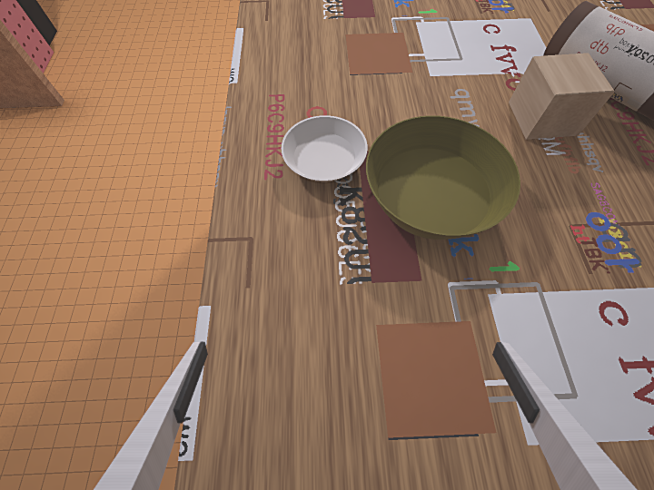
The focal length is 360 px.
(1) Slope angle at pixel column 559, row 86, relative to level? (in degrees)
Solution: 0 degrees
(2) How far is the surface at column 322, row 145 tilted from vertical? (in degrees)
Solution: 90 degrees
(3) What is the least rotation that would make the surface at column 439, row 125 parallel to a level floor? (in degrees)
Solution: 69 degrees
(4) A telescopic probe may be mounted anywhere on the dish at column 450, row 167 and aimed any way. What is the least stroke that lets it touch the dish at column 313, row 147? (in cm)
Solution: 1.0 centimetres
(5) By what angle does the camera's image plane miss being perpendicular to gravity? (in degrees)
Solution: 28 degrees
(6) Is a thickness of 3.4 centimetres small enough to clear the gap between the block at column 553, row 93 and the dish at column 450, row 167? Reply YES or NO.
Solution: YES
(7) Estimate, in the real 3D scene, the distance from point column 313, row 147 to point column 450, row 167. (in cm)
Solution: 13.3 centimetres
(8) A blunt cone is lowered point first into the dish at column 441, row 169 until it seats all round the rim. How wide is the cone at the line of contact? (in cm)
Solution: 12.5 centimetres
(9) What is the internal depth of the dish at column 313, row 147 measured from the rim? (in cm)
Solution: 1.3 centimetres
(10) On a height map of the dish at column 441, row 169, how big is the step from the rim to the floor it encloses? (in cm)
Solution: 2.9 centimetres
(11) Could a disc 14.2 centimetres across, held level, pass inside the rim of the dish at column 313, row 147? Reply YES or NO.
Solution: NO
